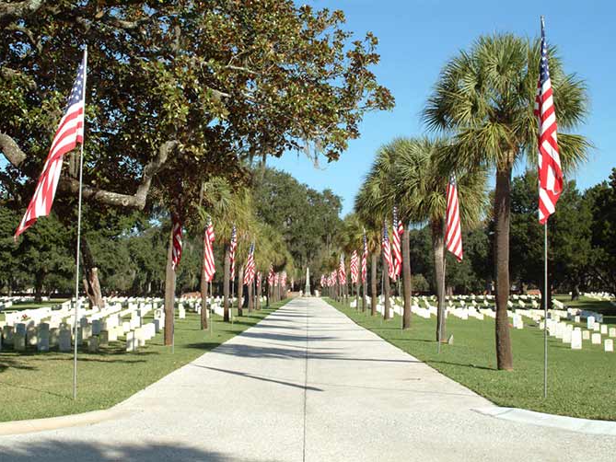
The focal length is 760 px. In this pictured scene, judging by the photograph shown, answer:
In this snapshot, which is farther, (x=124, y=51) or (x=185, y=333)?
(x=185, y=333)

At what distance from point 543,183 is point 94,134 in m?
9.18

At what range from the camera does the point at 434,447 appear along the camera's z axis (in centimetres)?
826

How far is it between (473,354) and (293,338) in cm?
866

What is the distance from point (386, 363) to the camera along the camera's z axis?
713 inches

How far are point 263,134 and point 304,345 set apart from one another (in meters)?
9.56

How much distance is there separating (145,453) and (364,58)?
10.4m

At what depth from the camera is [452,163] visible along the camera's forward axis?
16354mm

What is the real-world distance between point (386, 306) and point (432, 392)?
95.9 ft

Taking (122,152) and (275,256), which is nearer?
(122,152)

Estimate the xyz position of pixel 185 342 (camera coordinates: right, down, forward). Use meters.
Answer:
(-4.00, 3.65, 24.69)

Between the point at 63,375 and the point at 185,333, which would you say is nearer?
the point at 63,375

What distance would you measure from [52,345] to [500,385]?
14.7 m

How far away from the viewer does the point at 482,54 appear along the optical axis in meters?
16.4

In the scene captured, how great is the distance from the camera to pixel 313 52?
15.5 m

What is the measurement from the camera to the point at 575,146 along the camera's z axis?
15.5 meters

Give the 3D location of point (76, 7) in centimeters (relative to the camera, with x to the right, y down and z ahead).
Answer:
(-425, -410, 1387)

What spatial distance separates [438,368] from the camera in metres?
16.8

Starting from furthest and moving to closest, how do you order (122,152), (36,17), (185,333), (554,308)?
(554,308), (185,333), (122,152), (36,17)

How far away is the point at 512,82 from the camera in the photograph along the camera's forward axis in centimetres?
1613

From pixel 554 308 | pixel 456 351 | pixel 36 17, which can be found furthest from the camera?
pixel 554 308

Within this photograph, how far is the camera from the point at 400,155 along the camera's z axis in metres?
28.1

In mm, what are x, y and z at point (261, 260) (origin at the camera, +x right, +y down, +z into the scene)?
(-3580, 2327, 58834)
